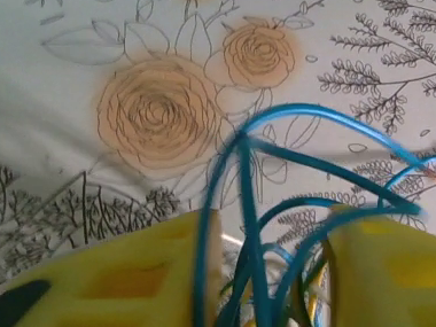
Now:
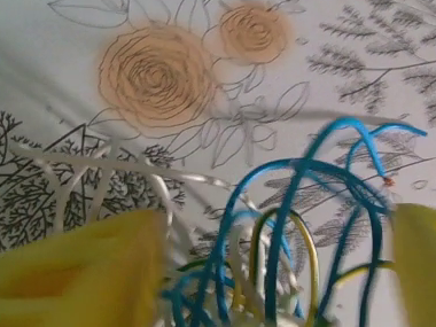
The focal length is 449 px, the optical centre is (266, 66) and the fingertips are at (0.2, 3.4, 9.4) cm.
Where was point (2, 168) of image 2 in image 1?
[3, 226]
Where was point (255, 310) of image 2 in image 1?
out of view
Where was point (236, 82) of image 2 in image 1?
[243, 110]
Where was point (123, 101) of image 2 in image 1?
[124, 143]
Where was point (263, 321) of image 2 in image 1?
out of view
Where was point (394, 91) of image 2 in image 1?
[413, 105]
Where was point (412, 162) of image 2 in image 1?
[435, 183]
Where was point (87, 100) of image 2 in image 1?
[87, 145]
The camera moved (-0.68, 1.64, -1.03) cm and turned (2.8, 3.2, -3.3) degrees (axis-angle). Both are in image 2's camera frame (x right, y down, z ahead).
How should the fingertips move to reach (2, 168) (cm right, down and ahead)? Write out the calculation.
In image 1: (3, 226)
Lens distortion: small
Corrected for the turn = (3, 226) rotated by (-2.8, -3.2, 3.3) degrees = (-47, 240)
Shift in y = 240 - 168 = 72 px
Pixels from centre = 240 - 66 = 174 px
Depth = (focal length × move down - pixels from centre × move ahead) / shift = (449 × 1.64 - 174 × (-1.03)) / 72 = (736.36 - (-179.22)) / 72 = 915.58 / 72 = 12.7 cm
Right of the camera = (x - centre x) × depth / focal length = (2 - 266) × 12.7 / 449 = -7.5 cm
Down from the camera = (y - centre y) × depth / focal length = (168 - 66) × 12.7 / 449 = 2.9 cm
Offset = (right, down, depth) - fingertips = (-7.5, 2.9, 12.7) - (0.2, 3.4, 9.4) = (-7.7, -0.5, 3.3) cm
Between the fingers? no
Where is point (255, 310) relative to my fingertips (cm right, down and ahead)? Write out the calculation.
In image 1: out of view, so can't triangulate
Estimated depth ≈ 11.3 cm
Right of the camera = (x - centre x) × depth / focal length = (255 - 266) × 11.3 / 449 = -0.3 cm
Down from the camera = (y - centre y) × depth / focal length = (310 - 66) × 11.3 / 449 = 6.1 cm
Offset = (right, down, depth) - fingertips = (-0.3, 6.1, 11.3) - (0.2, 3.4, 9.4) = (-0.5, 2.7, 1.9) cm
Between the fingers? no
